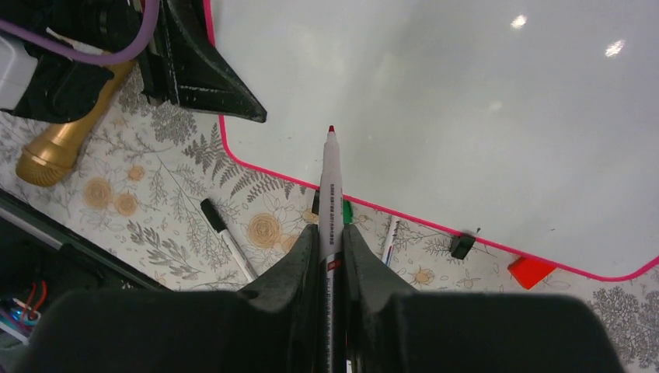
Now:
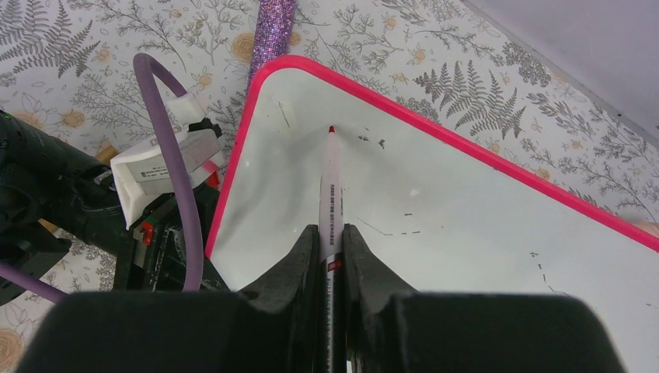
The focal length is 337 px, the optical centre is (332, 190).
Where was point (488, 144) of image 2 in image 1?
out of view
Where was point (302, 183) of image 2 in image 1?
out of view
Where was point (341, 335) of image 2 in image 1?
on the gripper
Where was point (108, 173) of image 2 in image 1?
out of view
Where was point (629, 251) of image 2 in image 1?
out of view
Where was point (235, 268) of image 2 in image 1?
[236, 48]
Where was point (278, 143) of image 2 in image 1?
out of view
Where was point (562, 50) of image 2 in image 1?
out of view
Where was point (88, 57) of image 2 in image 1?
out of view
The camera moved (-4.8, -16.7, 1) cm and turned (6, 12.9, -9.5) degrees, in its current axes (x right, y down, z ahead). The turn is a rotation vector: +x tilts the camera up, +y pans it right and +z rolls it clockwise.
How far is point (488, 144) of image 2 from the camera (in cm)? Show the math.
In image 1: out of view, so can't triangulate
Depth by eye ≈ 43.2 cm
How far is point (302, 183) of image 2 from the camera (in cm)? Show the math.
In image 1: out of view, so can't triangulate
Depth by eye ≈ 20.3 cm
